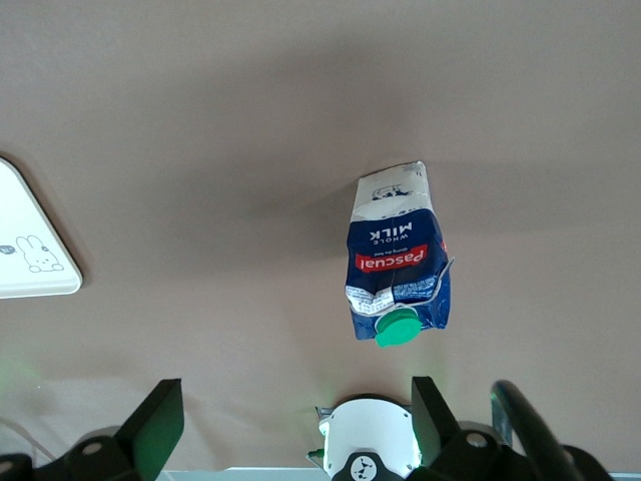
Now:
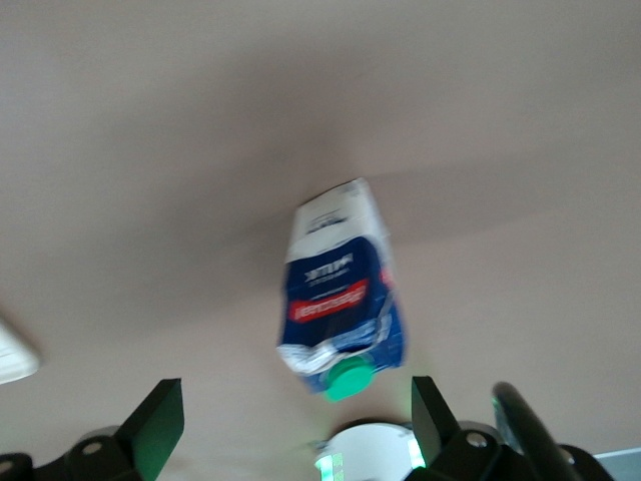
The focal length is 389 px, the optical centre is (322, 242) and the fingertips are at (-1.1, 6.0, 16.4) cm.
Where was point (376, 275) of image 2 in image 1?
[437, 242]
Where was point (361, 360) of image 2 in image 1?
[413, 313]
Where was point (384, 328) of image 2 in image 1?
[438, 289]
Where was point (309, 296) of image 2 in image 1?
[373, 252]
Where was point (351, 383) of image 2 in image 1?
[401, 332]
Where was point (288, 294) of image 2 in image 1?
[352, 247]
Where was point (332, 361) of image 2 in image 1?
[389, 308]
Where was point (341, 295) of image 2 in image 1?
[401, 255]
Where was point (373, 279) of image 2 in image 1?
[433, 245]
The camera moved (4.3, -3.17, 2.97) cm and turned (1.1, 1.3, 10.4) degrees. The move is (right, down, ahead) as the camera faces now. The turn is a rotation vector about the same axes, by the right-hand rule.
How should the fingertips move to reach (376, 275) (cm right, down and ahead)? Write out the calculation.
In image 1: (437, 242)
Lens distortion: small
With the camera's turn undone = (437, 242) rotated by (-1.1, -1.3, -10.4) degrees = (426, 230)
Parallax in x = 426 - 376 = 50 px
Pixels from centre = 426 - 322 = 104 px
Depth = (focal length * move right - pixels from centre * move ahead) / parallax = (389 * 4.3 - 104 * 2.97) / 50 = (1672.7 - 308.88) / 50 = 1363.82 / 50 = 27.3 cm
Right of the camera = (x - centre x) * depth / focal length = (376 - 322) * 27.3 / 389 = 3.8 cm
Down from the camera = (y - centre y) * depth / focal length = (275 - 242) * 27.3 / 389 = 2.3 cm
Offset = (right, down, depth) - fingertips = (3.8, 2.3, 27.3) - (-1.1, 6.0, 16.4) = (4.9, -3.7, 10.9) cm
Between the fingers? no
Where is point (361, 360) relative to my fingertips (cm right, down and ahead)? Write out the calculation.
In image 1: (413, 313)
Lens distortion: small
With the camera's turn undone = (413, 313) rotated by (-1.1, -1.3, -10.4) degrees = (416, 304)
Parallax in y = 304 - 360 = -56 px
Pixels from centre = 304 - 242 = 62 px
Depth = (focal length * move down - pixels from centre * move ahead) / parallax = (389 * (-3.17) - 62 * 2.97) / (-56) = (-1233.13 - 184.14) / (-56) = -1417.27 / (-56) = 25.3 cm
Right of the camera = (x - centre x) * depth / focal length = (361 - 322) * 25.3 / 389 = 2.5 cm
Down from the camera = (y - centre y) * depth / focal length = (360 - 242) * 25.3 / 389 = 7.7 cm
Offset = (right, down, depth) - fingertips = (2.5, 7.7, 25.3) - (-1.1, 6.0, 16.4) = (3.6, 1.7, 8.9) cm
Between the fingers? no
